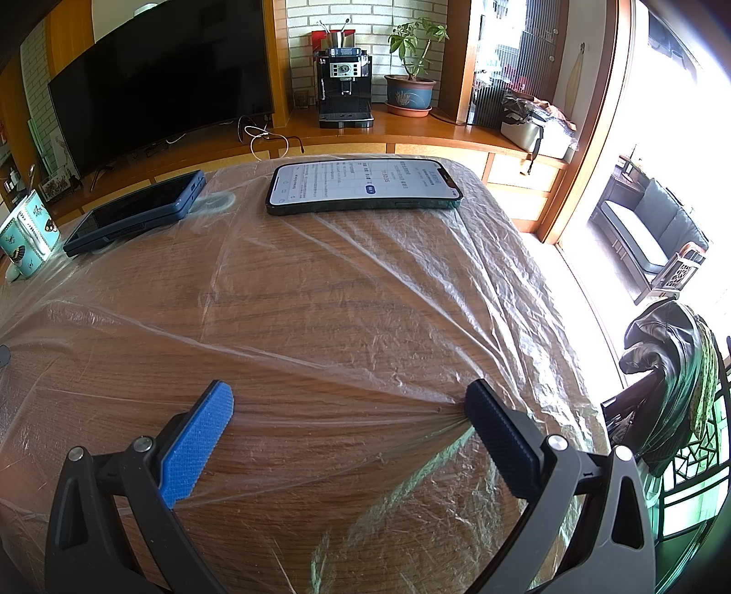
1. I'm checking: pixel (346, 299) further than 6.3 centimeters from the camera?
yes
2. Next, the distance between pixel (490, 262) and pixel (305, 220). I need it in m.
about 0.127 meters
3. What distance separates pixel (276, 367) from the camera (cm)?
about 11.8 centimeters
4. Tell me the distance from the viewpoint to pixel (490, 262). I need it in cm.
about 17.2 centimeters
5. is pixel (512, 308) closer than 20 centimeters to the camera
yes
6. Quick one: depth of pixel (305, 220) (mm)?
about 178 millimeters
